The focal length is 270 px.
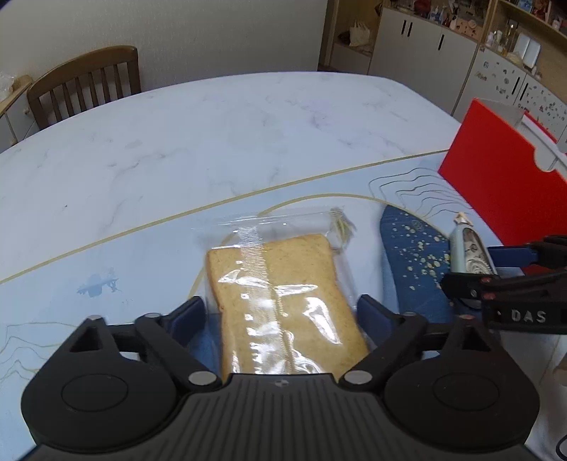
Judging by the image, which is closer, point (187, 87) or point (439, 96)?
point (187, 87)

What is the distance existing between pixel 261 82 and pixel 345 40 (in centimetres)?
272.6

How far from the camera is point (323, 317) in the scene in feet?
0.438

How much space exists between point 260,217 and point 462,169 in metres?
0.235

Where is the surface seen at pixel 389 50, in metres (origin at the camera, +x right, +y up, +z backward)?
(0.978, 1.661, -1.797)

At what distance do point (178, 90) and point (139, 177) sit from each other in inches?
8.48

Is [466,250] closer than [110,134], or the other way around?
[466,250]

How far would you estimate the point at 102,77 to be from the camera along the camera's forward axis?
65.8cm

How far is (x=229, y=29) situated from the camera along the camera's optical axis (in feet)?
2.644

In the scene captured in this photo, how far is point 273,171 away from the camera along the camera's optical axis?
0.796 ft

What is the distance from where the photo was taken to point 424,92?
67.76 inches

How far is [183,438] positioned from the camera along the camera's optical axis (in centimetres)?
3.9

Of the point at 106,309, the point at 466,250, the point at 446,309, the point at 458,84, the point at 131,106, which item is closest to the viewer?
the point at 106,309

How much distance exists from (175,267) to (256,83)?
0.340 metres

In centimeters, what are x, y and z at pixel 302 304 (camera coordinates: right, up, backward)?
(1.2, -3.6, -13.8)

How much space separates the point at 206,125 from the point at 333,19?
2.960 meters

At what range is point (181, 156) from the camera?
0.247 metres

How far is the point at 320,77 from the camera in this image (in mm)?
427

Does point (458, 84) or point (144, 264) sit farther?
point (458, 84)

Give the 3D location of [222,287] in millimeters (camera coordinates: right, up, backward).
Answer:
(-31, -27, -139)

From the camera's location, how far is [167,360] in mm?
66

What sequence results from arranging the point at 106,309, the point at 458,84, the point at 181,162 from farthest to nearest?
the point at 458,84 > the point at 181,162 > the point at 106,309

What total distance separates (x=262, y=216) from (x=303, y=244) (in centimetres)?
5.6
